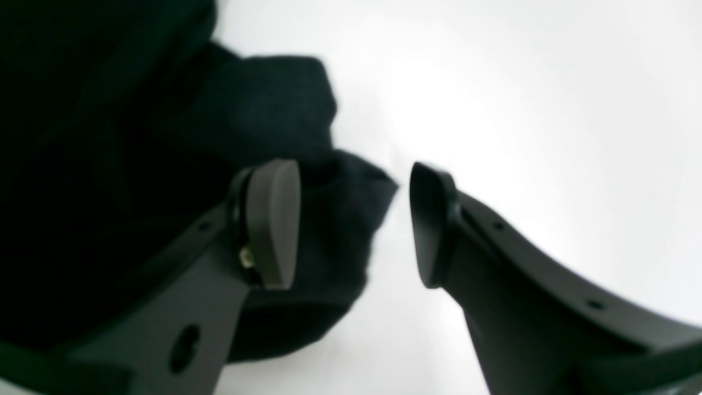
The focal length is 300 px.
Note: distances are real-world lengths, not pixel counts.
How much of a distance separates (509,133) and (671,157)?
0.15 metres

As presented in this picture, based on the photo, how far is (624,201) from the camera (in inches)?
9.80

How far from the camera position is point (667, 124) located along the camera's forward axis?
264 mm

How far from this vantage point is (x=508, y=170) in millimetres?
247

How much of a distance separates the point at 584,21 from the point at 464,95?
14.5cm

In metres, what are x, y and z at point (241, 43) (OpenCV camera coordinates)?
(-0.085, -0.120, 0.232)

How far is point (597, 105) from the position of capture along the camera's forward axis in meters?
0.26

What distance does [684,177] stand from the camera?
10.16 inches

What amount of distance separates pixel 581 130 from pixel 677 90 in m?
0.12

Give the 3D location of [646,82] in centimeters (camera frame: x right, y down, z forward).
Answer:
(26.9, -10.6, 26.9)

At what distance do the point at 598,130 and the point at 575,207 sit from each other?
7.2 centimetres

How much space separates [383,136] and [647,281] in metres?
0.25

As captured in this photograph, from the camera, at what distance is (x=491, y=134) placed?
25.0 cm

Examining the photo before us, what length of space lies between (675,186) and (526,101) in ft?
0.49

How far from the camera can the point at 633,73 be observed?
26.9cm

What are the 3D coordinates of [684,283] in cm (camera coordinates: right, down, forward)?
(28.0, 7.2, 24.6)

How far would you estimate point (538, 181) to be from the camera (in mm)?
247

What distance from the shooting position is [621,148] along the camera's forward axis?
25.5 centimetres
